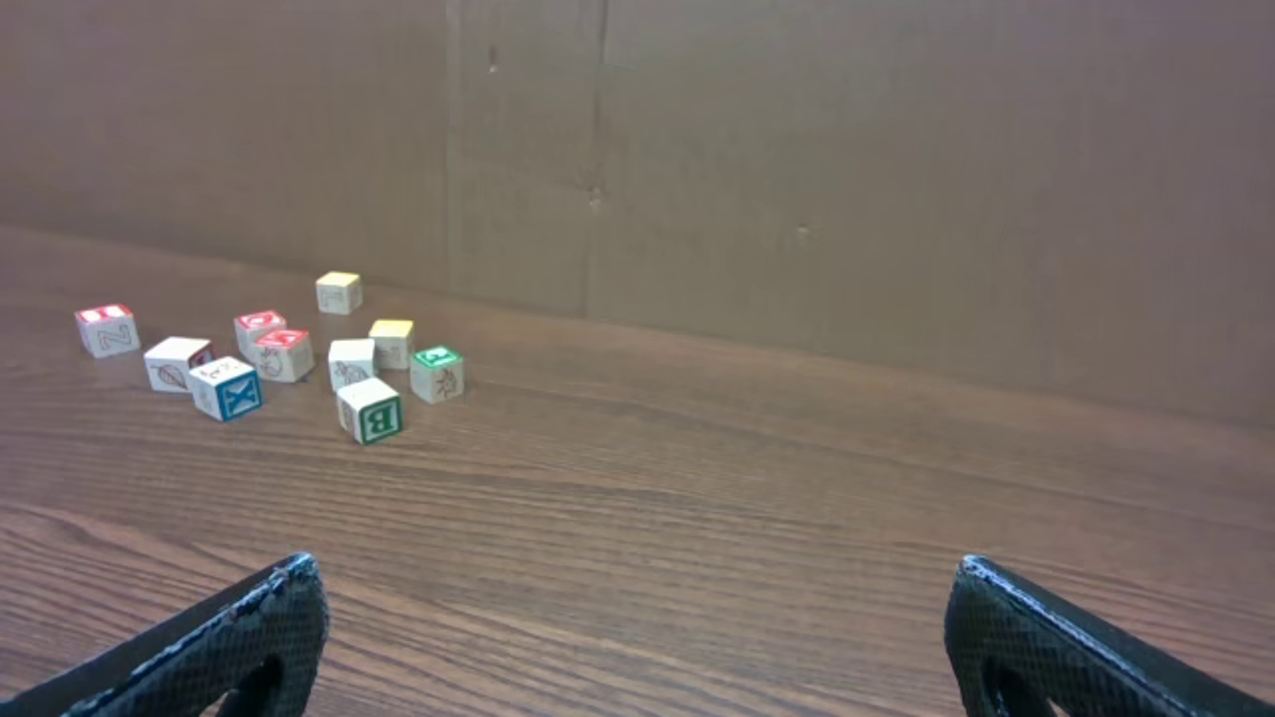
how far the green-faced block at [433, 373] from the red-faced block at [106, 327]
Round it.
10 in
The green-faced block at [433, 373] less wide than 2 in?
yep
